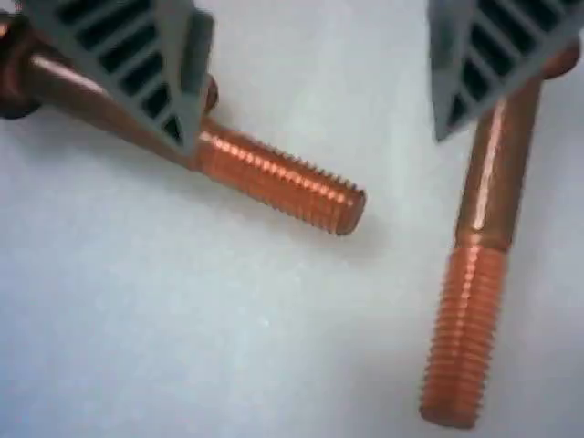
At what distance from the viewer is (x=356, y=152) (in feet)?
0.49

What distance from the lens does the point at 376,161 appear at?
151mm

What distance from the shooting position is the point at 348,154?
0.493 ft

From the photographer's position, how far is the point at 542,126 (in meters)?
0.15

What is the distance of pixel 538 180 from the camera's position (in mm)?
154

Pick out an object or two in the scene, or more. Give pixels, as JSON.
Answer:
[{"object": "bolt", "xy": [274, 178]}]
